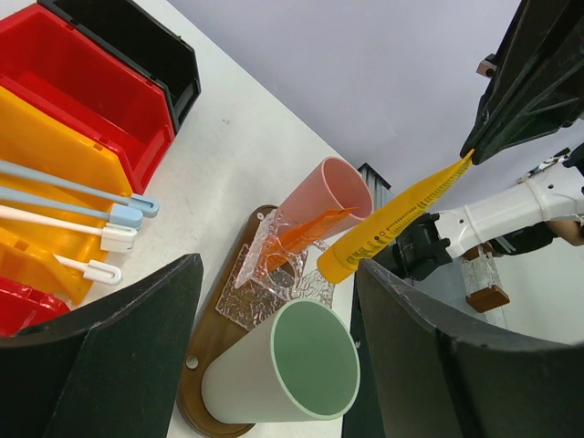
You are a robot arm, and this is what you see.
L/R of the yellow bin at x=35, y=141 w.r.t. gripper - Left.
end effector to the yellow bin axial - 167 millimeters.
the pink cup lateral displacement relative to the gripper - 23 millimeters right.
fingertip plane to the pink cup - 201 millimeters.
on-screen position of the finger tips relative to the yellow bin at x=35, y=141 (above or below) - Below.
